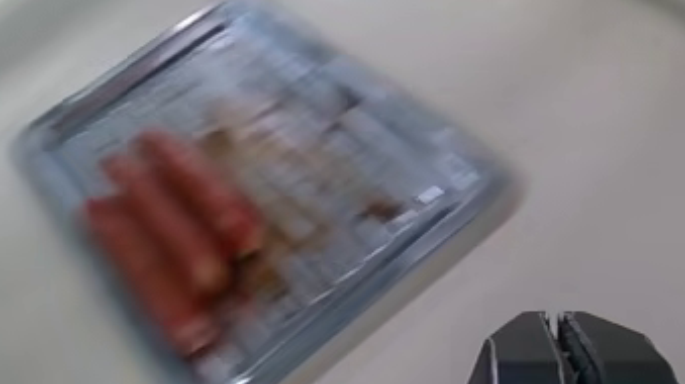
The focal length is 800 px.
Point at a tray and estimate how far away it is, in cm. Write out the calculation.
Location: (362, 182)
Edges: (110, 291), (372, 72)
Span in the image = sqrt((372 - 110)**2 + (291 - 72)**2) = 341 px
True span ~ 14.4 cm
Depth = focal length * true span / span in the image = 800 * 14.4 / 341 = 33.8 cm
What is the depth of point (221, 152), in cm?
34.5
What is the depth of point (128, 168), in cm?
34.9
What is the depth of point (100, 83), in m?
0.404
